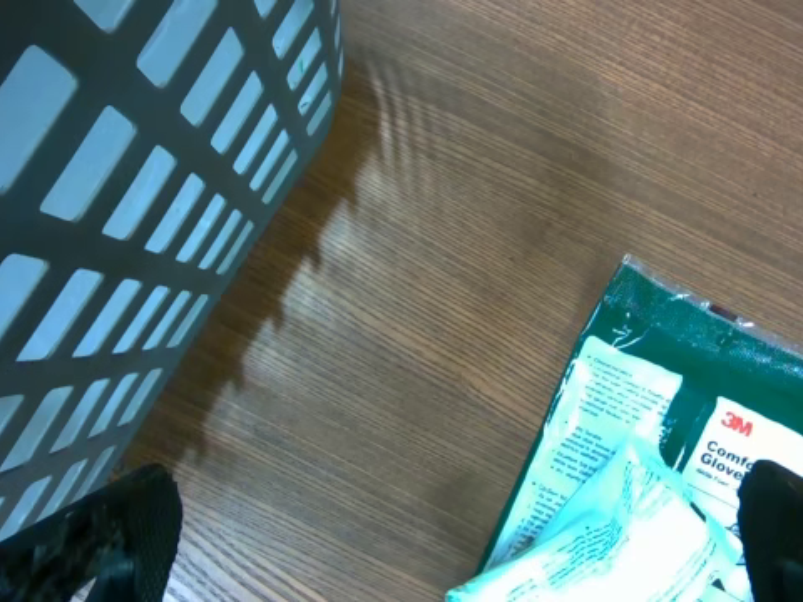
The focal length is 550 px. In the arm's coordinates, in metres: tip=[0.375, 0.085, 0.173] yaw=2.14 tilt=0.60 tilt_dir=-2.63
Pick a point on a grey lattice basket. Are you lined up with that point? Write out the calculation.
Grey lattice basket: pixel (129, 114)
Spot straight below the gripper: (448, 418)
Error right in the picture ≈ -0.074 m
Error up in the picture ≈ 0.077 m
Picture right, in the arm's axes = (cos(yaw), sin(yaw)) = (cos(2.14), sin(2.14)) = (-0.539, 0.842)
Picture up, in the arm's axes = (-sin(yaw), cos(yaw)) = (-0.842, -0.539)
Move = error right × picture right + error up × picture up = -0.074 × (-0.539, 0.842) + 0.077 × (-0.842, -0.539) = (-0.025, -0.104) m
Goal = tip + move = (0.375, 0.085) + (-0.025, -0.104) = (0.350, -0.019) m
Length of the move = √((-0.025)² + (-0.104)²) = 0.107 m
Lined up (within 0.02 m)? 0.107 ≥ 0.02, so no
